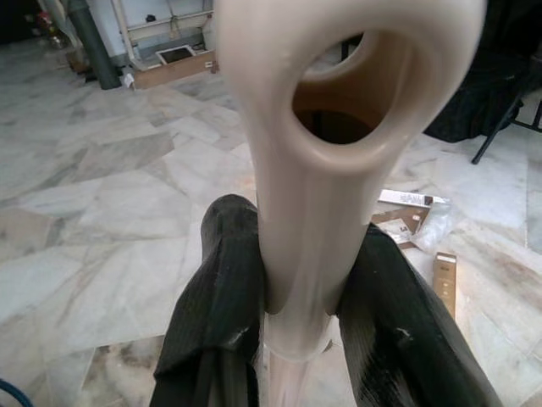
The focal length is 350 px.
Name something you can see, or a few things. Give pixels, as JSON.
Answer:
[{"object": "hand brush", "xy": [339, 153]}]

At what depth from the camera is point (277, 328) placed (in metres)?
0.090

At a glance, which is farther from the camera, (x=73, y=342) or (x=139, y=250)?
(x=139, y=250)

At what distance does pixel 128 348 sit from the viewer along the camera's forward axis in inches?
33.52

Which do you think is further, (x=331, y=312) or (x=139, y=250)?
(x=139, y=250)

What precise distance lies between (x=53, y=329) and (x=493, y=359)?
1.077m

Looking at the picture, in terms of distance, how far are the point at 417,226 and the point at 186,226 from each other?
28.94 inches

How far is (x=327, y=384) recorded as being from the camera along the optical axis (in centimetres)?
74.0

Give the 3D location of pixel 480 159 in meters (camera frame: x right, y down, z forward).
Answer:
(0.790, -0.157, 1.297)

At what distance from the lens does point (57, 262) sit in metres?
1.088

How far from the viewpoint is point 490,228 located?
3.404 feet

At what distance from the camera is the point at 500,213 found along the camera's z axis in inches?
42.51

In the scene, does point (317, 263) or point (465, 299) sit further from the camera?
point (465, 299)

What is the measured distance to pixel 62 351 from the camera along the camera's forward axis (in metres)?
0.863

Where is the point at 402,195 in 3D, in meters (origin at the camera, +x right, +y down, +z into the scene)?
(0.430, -0.020, 1.131)

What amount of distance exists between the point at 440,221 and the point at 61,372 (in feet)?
3.532

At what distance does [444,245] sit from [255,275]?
1066 mm

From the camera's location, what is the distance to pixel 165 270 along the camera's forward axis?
1.025 m
